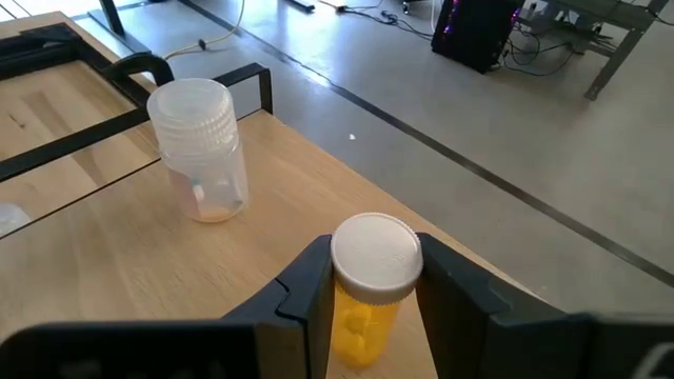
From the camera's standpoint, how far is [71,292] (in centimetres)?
13.7

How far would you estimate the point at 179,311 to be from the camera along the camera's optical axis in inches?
5.36

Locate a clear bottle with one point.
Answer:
(201, 148)

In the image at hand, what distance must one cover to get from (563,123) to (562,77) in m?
0.637

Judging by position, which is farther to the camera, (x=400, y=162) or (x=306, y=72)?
(x=306, y=72)

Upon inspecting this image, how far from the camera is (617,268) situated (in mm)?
1401

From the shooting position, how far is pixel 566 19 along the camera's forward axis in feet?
7.876

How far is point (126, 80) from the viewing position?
46.0cm

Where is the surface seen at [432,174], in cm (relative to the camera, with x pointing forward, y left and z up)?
(167.0, -43.0, 7.4)

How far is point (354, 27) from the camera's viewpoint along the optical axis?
8.783ft

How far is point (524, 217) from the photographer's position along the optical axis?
1541mm

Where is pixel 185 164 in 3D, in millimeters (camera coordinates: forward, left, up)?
(140, 65, 10)

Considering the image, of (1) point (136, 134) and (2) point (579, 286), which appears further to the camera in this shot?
(2) point (579, 286)

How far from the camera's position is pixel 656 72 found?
272.5cm

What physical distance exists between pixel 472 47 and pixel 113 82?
242.5 cm

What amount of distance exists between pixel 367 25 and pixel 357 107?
44.60 inches

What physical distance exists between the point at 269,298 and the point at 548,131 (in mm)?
2333

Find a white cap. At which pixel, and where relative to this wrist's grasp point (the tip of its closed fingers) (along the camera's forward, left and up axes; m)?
[371, 276], offset (-0.019, 0.003, -0.004)

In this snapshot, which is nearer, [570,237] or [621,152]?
[570,237]
